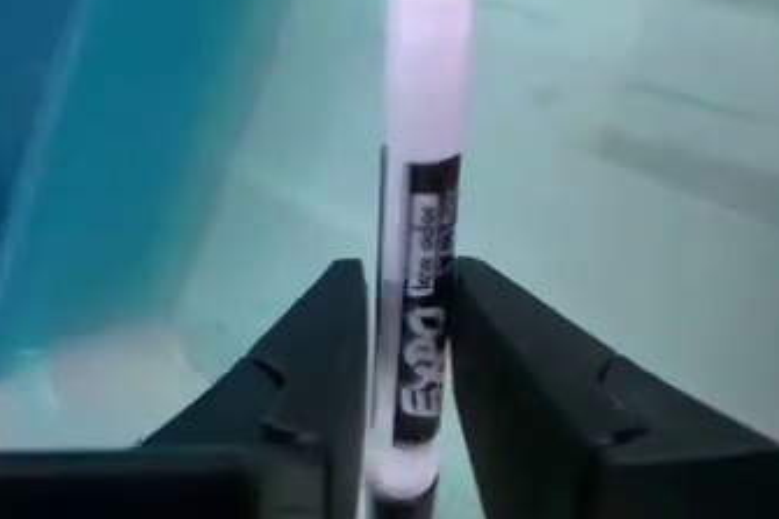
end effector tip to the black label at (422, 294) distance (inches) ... 0.6
